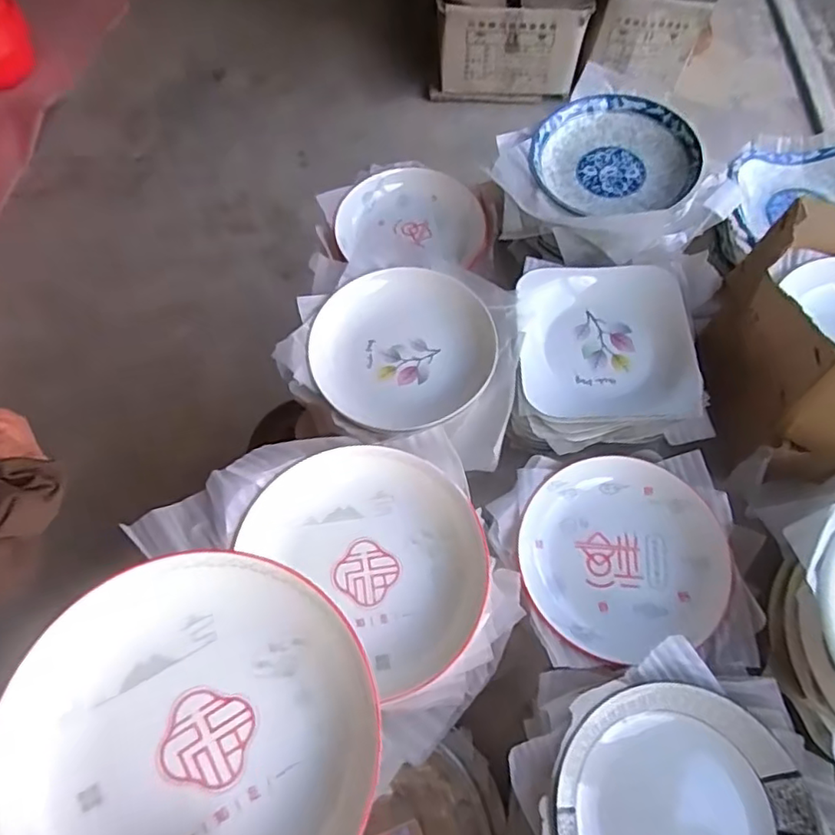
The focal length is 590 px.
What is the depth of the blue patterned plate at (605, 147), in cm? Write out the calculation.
Opposite edges: (528, 154), (703, 154)
True size ≈ 22.0 cm
Size in the image = 703 − 528 = 175 px
Distance from the camera = focal length × true size / size in the image = 590 × 22.0 / 175 = 74.2 cm
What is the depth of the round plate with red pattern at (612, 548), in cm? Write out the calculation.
Opposite edges: (517, 556), (732, 556)
True size ≈ 21.3 cm
Size in the image = 732 − 517 = 215 px
Distance from the camera = focal length × true size / size in the image = 590 × 21.3 / 215 = 58.5 cm
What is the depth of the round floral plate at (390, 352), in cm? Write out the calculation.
Opposite edges: (306, 351), (498, 351)
True size ≈ 20.7 cm
Size in the image = 498 − 306 = 192 px
Distance from the camera = focal length × true size / size in the image = 590 × 20.7 / 192 = 63.6 cm
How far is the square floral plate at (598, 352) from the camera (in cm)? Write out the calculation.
Opposite edges: (519, 352), (696, 352)
True size ≈ 19.0 cm
Size in the image = 696 − 519 = 177 px
Distance from the camera = focal length × true size / size in the image = 590 × 19.0 / 177 = 63.3 cm
